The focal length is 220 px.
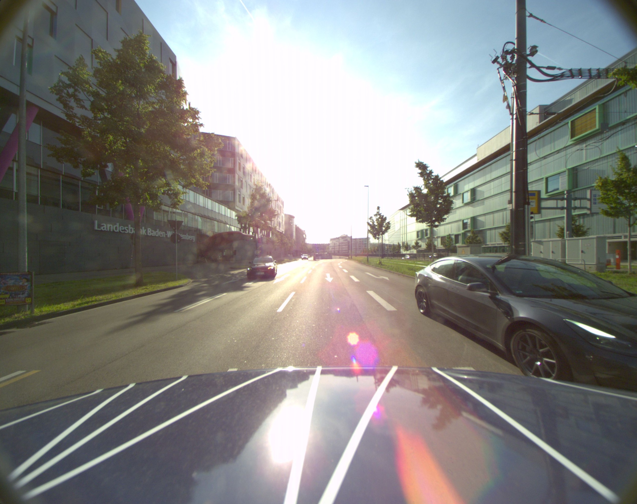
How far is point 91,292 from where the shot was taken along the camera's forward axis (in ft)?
33.4

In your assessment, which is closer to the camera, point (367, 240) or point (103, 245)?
point (103, 245)

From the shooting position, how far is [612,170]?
40.8ft

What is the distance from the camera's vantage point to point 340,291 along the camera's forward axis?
9.74m

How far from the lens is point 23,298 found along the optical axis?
6031 millimetres

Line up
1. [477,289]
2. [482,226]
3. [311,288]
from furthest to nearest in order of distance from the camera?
[482,226] → [311,288] → [477,289]

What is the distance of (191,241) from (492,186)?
6204 cm

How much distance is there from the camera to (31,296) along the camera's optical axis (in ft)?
20.0

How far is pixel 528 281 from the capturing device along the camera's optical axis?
13.7 feet

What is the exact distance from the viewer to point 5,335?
508 centimetres

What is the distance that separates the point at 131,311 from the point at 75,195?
2042 cm

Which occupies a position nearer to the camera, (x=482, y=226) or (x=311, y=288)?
(x=311, y=288)

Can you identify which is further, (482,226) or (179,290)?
(482,226)

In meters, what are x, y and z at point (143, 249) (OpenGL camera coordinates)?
(-19.23, 0.55, -24.43)

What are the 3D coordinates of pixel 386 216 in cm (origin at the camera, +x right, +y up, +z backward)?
(736, 415, -2455)

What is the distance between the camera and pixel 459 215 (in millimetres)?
63048

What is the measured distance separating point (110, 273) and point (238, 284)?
45.6 ft

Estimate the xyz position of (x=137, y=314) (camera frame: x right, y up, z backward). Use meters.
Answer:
(-5.41, -1.79, -6.66)

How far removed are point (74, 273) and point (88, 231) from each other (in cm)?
356

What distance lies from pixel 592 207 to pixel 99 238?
4588 centimetres

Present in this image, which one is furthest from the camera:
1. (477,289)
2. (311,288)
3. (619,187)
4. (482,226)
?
(482,226)

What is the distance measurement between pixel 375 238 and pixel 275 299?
18894mm

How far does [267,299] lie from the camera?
27.5ft
